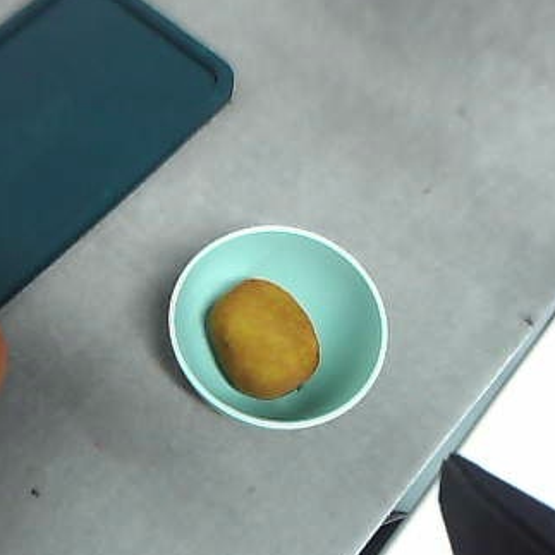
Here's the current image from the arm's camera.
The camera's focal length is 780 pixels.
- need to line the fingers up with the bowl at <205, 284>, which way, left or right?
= right
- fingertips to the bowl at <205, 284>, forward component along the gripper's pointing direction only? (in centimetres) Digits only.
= 33.6
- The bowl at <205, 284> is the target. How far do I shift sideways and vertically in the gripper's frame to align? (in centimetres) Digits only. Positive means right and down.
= (1.9, 8.8)
